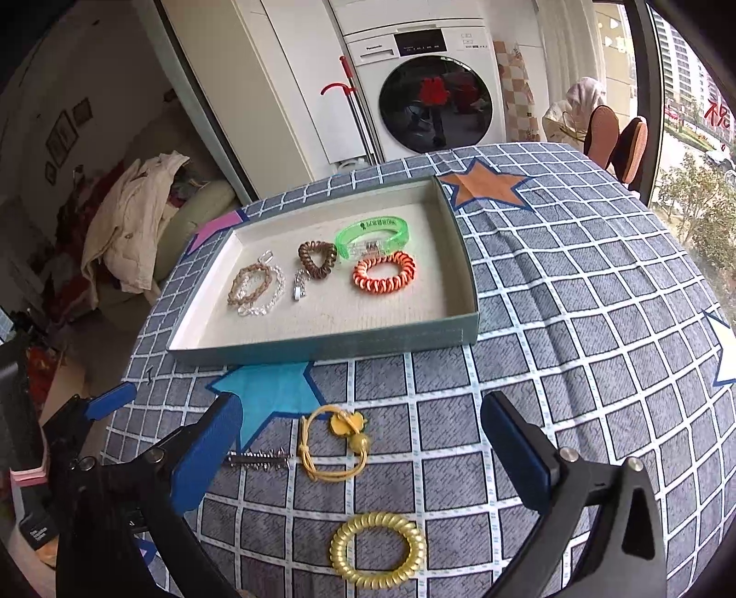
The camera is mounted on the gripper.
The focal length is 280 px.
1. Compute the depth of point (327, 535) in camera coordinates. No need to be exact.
14 cm.
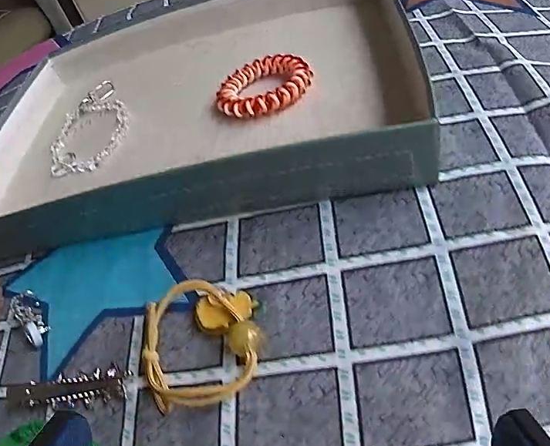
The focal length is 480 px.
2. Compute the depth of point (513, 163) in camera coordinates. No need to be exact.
20 cm.
